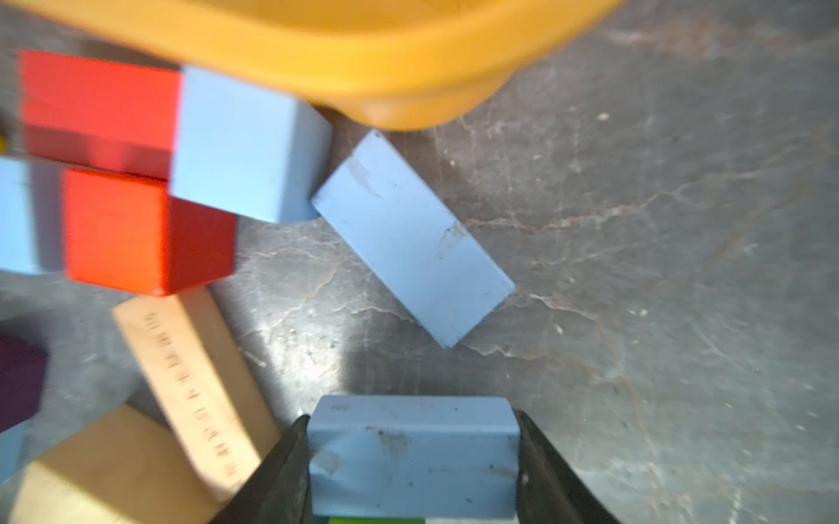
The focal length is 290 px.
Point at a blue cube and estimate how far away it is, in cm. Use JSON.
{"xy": [374, 201], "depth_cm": 8.8}
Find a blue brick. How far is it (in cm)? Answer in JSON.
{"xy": [409, 457], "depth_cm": 7.9}
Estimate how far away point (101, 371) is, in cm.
11.9
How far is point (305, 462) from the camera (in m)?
0.085
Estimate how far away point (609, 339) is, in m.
0.102
